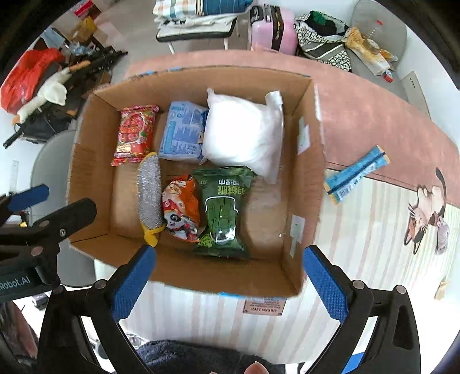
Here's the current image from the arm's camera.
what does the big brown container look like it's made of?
it looks like cardboard.
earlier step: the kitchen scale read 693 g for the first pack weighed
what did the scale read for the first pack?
it read 693 g.
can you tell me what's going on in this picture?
a gripper is held over an open box with several colourful packs inside, with more clutter around the edges of the room.
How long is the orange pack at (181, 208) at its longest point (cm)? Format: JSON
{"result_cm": 8.9}
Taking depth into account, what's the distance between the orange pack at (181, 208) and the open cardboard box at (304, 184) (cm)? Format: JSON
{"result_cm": 15.8}
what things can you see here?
there's an open cardboard box, red, orange, green, blue and white packs, a grey item with a yellow end, a blue pack outside the box, and a black gripper with blue pads.
